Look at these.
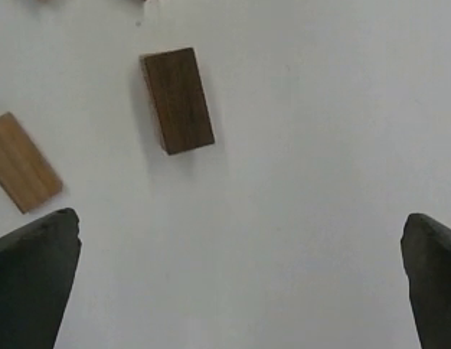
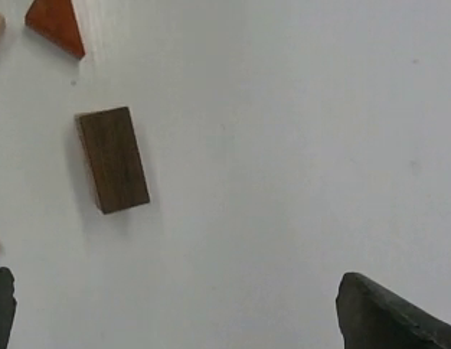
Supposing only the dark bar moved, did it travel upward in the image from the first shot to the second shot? no
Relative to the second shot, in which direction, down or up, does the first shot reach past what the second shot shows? down
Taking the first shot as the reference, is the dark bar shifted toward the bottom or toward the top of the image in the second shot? toward the bottom
